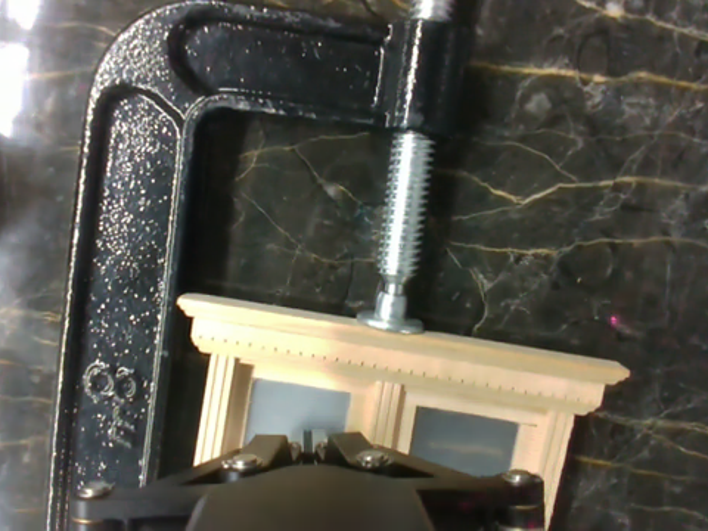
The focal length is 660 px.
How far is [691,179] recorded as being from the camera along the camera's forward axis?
25.8 centimetres

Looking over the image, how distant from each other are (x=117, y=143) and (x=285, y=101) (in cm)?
6.5

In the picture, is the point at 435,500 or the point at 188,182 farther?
the point at 188,182

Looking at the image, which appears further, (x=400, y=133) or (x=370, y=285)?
(x=370, y=285)

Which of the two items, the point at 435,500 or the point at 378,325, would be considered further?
the point at 378,325

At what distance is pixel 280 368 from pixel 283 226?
0.06m

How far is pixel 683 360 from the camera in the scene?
26.6cm

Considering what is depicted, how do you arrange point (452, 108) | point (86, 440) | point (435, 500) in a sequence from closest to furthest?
point (435, 500), point (452, 108), point (86, 440)

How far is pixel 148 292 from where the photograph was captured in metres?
0.25

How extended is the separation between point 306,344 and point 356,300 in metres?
0.03

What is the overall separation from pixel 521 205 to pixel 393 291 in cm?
6.1

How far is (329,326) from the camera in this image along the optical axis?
0.785 ft

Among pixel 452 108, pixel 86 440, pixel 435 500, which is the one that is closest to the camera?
pixel 435 500

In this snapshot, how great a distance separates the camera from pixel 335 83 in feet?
0.78

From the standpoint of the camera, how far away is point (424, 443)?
0.26m

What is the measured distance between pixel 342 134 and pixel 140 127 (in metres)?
0.07

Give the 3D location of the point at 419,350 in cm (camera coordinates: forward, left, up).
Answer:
(24.1, -2.4, -3.0)

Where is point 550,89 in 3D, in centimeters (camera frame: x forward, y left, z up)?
(25.3, -7.3, 6.6)

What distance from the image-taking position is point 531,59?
25.2cm

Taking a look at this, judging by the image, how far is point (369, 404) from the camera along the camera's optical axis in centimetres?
25.6

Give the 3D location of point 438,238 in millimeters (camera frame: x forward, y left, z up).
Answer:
(259, -33, 11)

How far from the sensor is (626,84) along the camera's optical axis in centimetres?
25.4

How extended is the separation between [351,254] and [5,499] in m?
0.17
